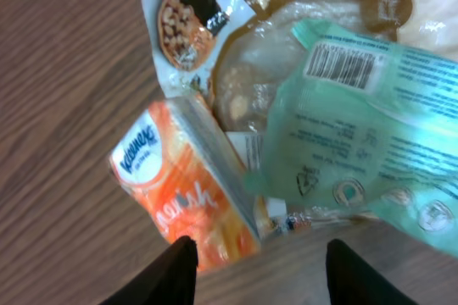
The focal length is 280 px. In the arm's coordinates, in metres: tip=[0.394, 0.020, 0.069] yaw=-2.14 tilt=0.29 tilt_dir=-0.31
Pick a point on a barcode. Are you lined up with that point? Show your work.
Barcode: pixel (343, 64)
Going straight down, the gripper lands at: (275, 205)
Error right in the image ≈ 0.028 m
Error up in the image ≈ 0.066 m
Image right, in the arm's axes = (cos(yaw), sin(yaw)) = (cos(-2.14), sin(-2.14)) = (-0.539, -0.842)
Image up, in the arm's axes = (-sin(yaw), cos(yaw)) = (0.842, -0.539)
Move = error right * image right + error up * image up = 0.028 * (-0.539, -0.842) + 0.066 * (0.842, -0.539) = (0.040, -0.059) m
Target = tip + move = (0.394, 0.020) + (0.040, -0.059) = (0.434, -0.039) m
Length of the move = sqrt(0.040^2 + (-0.059)^2) = 0.071 m
Lined up (within 0.02 m)? 0.071 >= 0.02, so no
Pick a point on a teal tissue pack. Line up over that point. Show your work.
Teal tissue pack: pixel (403, 135)
Going straight down, the gripper lands at: (275, 205)
Error right in the image ≈ 0.051 m
Error up in the image ≈ 0.040 m
Image right, in the arm's axes = (cos(yaw), sin(yaw)) = (cos(-2.14), sin(-2.14)) = (-0.539, -0.842)
Image up, in the arm's axes = (-sin(yaw), cos(yaw)) = (0.842, -0.539)
Move = error right * image right + error up * image up = 0.051 * (-0.539, -0.842) + 0.040 * (0.842, -0.539) = (0.006, -0.065) m
Target = tip + move = (0.394, 0.020) + (0.006, -0.065) = (0.400, -0.045) m
Length of the move = sqrt(0.006^2 + (-0.065)^2) = 0.065 m
Lined up before moving (within 0.02 m)? 0.065 >= 0.02, so no
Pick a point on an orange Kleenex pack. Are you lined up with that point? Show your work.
Orange Kleenex pack: pixel (177, 166)
Going straight down, the gripper lands at: (275, 205)
Error right in the image ≈ -0.042 m
Error up in the image ≈ 0.024 m
Image right, in the arm's axes = (cos(yaw), sin(yaw)) = (cos(-2.14), sin(-2.14)) = (-0.539, -0.842)
Image up, in the arm's axes = (-sin(yaw), cos(yaw)) = (0.842, -0.539)
Move = error right * image right + error up * image up = -0.042 * (-0.539, -0.842) + 0.024 * (0.842, -0.539) = (0.043, 0.022) m
Target = tip + move = (0.394, 0.020) + (0.043, 0.022) = (0.437, 0.042) m
Length of the move = sqrt(0.043^2 + 0.022^2) = 0.048 m
Lined up (within 0.02 m)? 0.048 >= 0.02, so no
